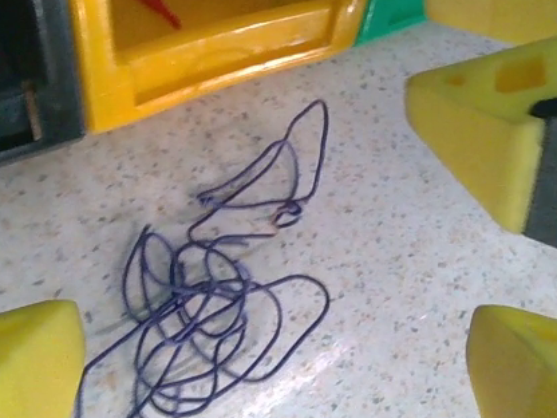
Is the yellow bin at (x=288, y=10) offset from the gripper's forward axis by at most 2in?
yes

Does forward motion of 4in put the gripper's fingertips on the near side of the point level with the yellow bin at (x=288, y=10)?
yes

